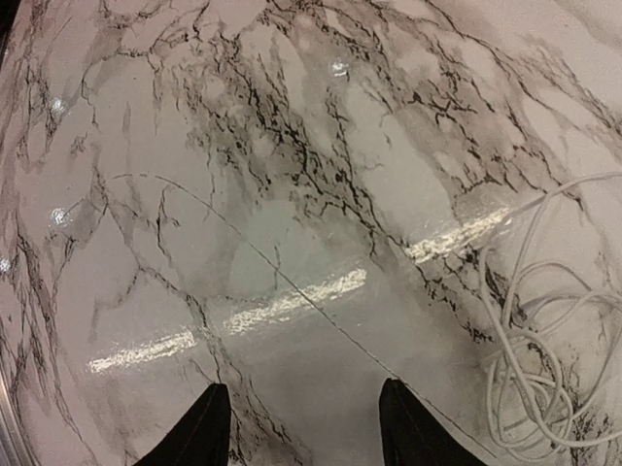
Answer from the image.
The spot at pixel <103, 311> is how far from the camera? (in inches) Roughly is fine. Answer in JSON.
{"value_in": 6}
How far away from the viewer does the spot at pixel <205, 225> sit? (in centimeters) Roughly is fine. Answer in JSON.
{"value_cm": 13}
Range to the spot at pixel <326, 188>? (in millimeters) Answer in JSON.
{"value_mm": 123}
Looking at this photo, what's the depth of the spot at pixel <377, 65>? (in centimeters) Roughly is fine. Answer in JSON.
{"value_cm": 12}
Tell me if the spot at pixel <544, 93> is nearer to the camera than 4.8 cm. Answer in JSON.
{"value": false}
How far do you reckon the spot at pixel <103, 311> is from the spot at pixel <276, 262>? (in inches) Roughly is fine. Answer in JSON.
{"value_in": 4}
